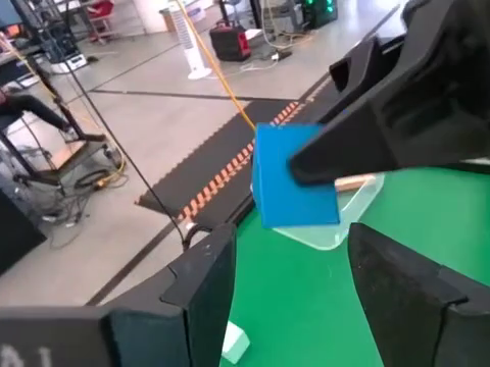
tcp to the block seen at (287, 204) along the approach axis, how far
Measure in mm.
14

